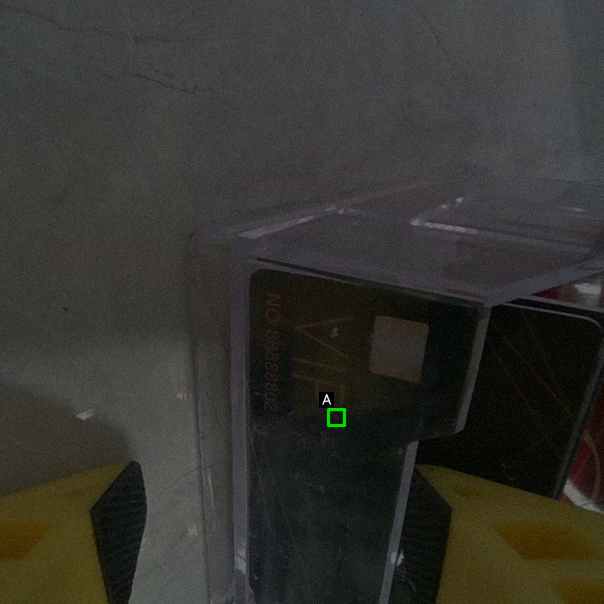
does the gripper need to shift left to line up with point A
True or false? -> False
